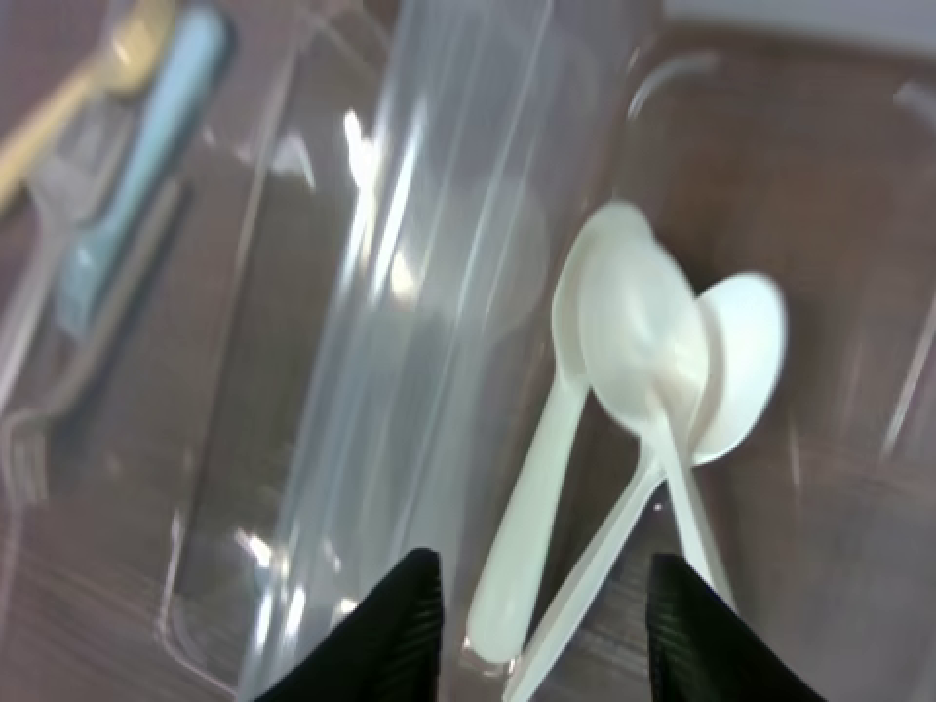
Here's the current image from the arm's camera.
Q: Does the direction the gripper faces take it within 0.039 metres of the white spoon at [741, 303]?
A: no
Q: How far apart are the jaw tips and the yellow spoon at [117, 69]? Answer in a sentence.
A: I'd put it at 0.303 metres.
Q: Along the viewing direction, how far away is the white spoon at [741, 303]? Tell me briefly.
A: Estimated at 0.195 metres.
